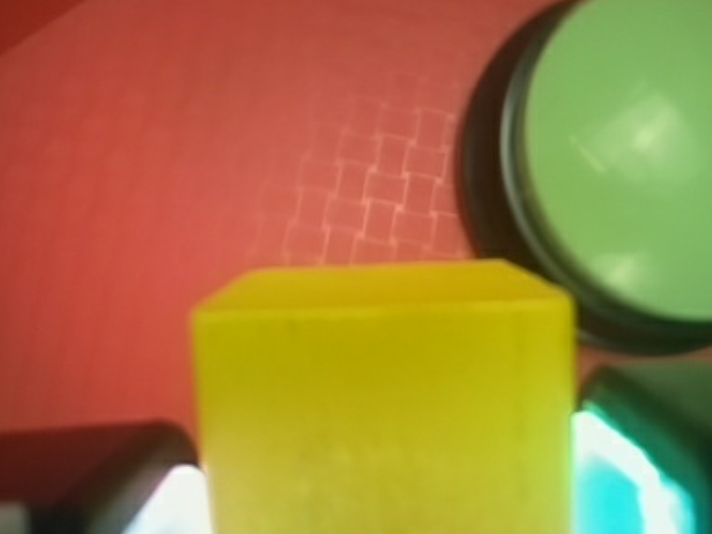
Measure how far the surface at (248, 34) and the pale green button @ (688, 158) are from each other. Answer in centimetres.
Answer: Roughly 10.4 cm.
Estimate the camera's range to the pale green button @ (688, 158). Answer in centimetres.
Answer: Looks like 10.9 cm.
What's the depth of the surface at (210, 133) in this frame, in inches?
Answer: The depth is 5.9 in.
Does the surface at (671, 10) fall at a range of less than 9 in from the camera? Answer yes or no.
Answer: yes
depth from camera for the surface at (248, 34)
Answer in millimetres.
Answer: Roughly 151 mm.
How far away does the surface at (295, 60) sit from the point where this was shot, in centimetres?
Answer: Somewhere near 15.0 cm.
